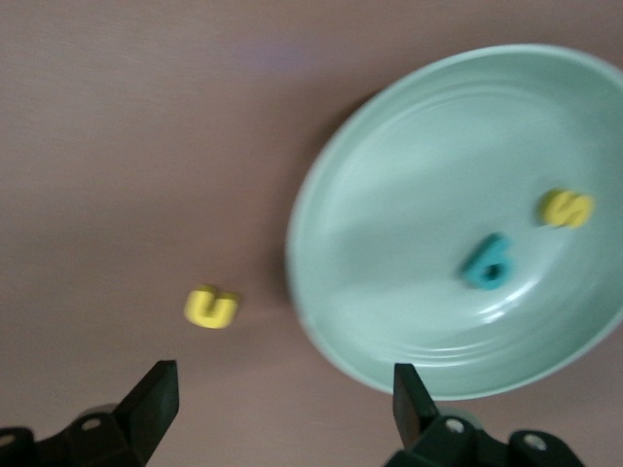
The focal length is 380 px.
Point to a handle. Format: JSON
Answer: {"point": null}
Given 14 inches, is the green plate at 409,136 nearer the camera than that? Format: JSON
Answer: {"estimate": true}
